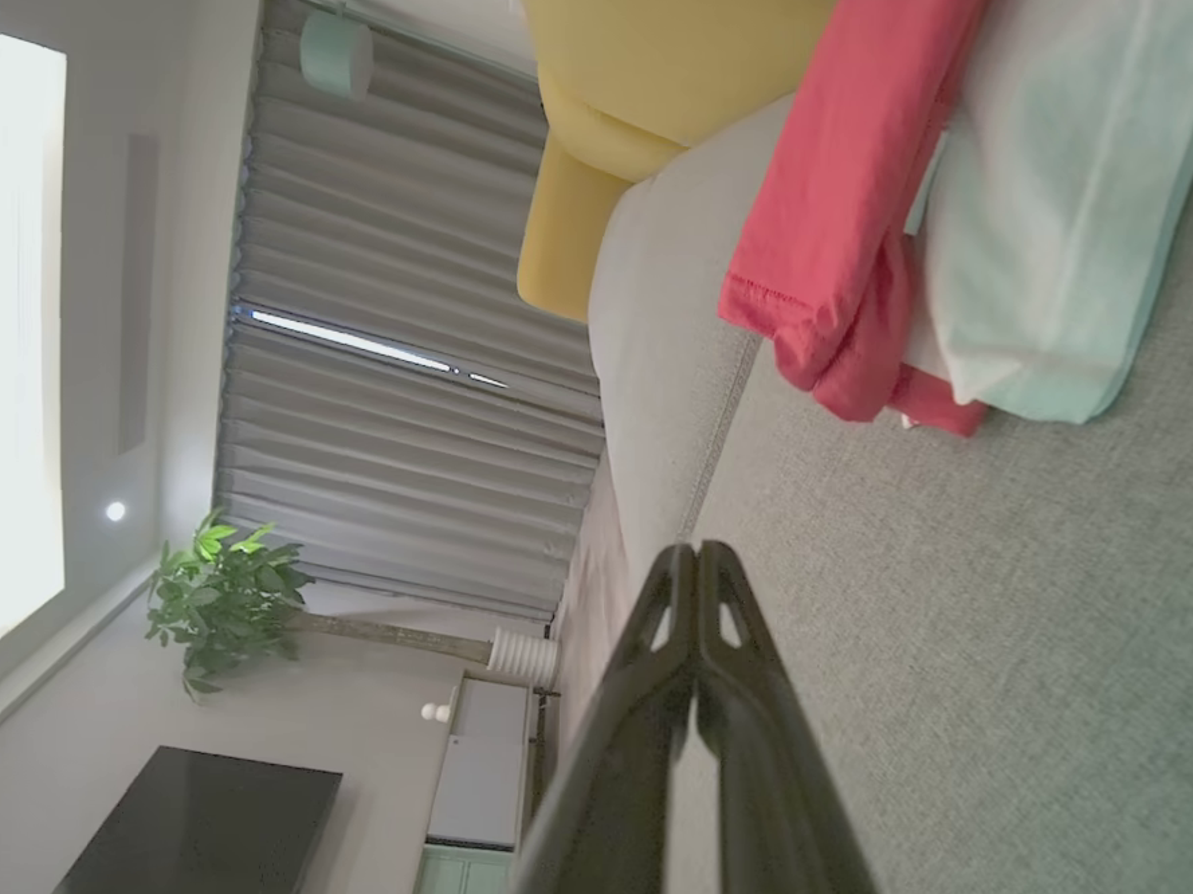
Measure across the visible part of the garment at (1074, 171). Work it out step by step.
Real size ≈ 5.6 cm
Edge pixels: (951, 126), (1181, 211)
Size in the image = sqrt((1181 - 951)^2 + (211 - 126)^2) = 245 px
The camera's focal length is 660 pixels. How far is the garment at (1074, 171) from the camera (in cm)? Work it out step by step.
Distance from the camera = focal length * real size / size in the image = 660 * 5.6 / 245 = 15.1 cm
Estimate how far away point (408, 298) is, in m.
3.44
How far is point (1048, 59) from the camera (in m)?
0.14
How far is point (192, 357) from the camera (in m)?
3.34
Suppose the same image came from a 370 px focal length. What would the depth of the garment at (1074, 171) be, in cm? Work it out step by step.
Distance from the camera = focal length * real size / size in the image = 370 * 5.6 / 245 = 8.5 cm
